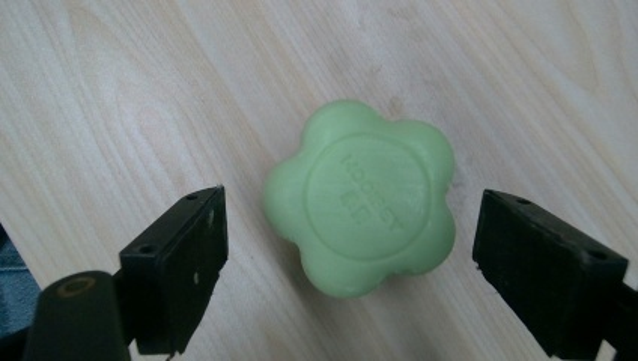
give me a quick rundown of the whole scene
A pale green, flower-shaped object with a round recessed center and faint embossed marks sits on a light wood-grain surface. Black gripper fingers come in from the left and right, not touching it. A bit of blue fabric shows at the left edge.

closer to camera: the green flower-shaped soap bar near (361, 206) or point (292, 106)?
The green flower-shaped soap bar near (361, 206).

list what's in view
flower-shaped soap, wood-grain surface, two gripper fingers, bit of blue fabric

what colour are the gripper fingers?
black

Judging from the image, how far is the green flower-shaped soap bar near (361, 206) from point (252, 327)? Answer in millimeters.
73 mm.

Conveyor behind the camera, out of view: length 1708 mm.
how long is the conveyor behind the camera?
The conveyor is 1708 mm long.

